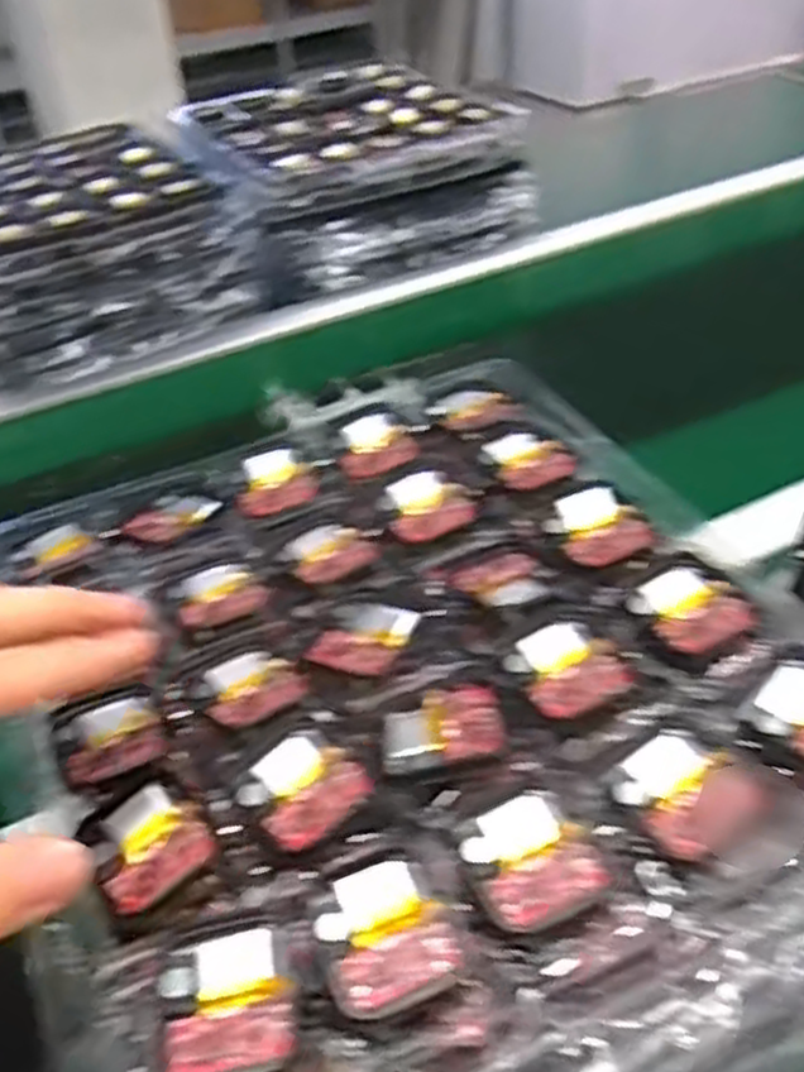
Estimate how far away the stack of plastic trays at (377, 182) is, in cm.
100.0
